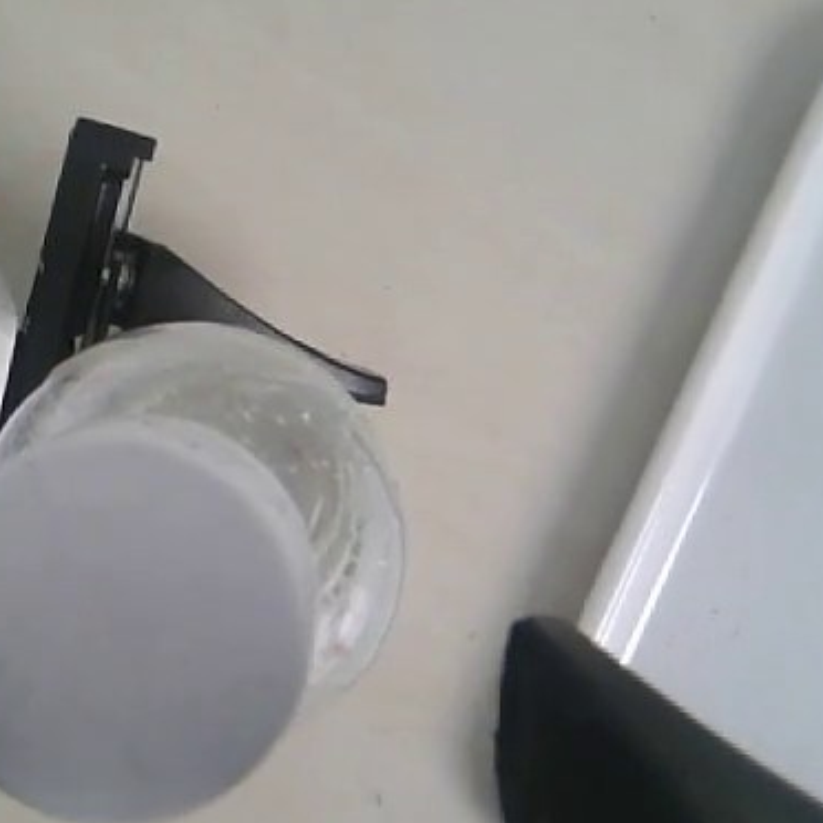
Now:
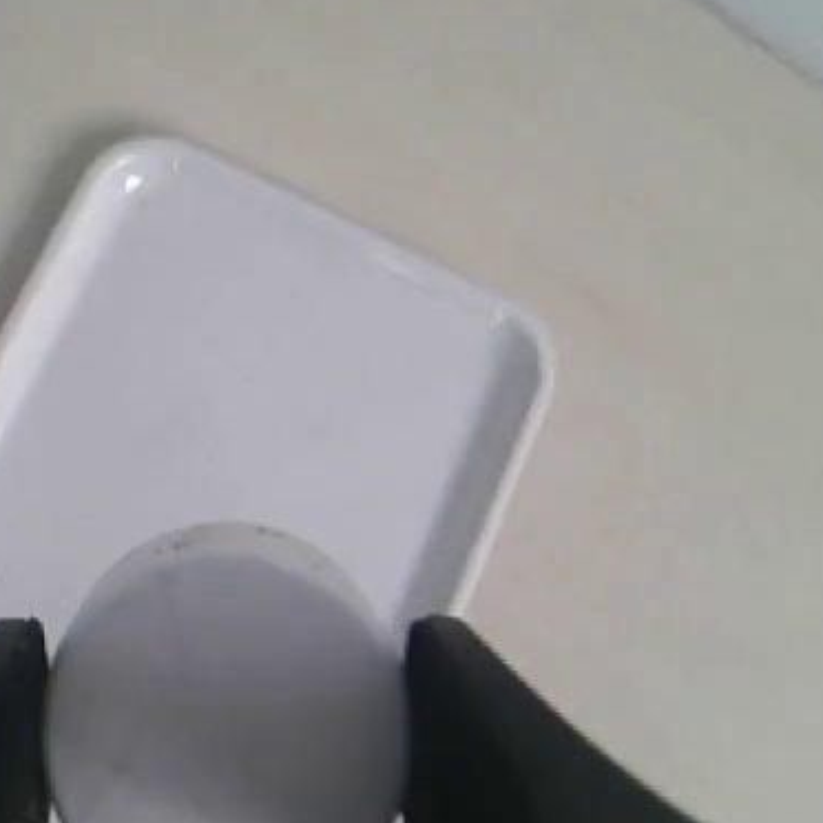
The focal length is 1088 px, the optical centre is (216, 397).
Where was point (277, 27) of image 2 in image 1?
out of view
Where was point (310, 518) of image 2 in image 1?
out of view
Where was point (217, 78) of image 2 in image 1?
out of view
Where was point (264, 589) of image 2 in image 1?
moved
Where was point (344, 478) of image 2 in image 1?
out of view
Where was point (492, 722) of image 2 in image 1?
on the gripper
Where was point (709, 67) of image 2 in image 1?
out of view
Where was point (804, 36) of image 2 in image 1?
out of view
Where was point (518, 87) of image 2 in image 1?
out of view
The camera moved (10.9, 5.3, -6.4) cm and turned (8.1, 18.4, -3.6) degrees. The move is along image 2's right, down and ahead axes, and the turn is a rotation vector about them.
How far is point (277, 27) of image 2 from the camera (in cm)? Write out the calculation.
In image 1: out of view, so can't triangulate
Depth ≈ 42.8 cm
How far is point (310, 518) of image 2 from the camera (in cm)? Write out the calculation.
In image 1: out of view, so can't triangulate
Depth ≈ 39.6 cm
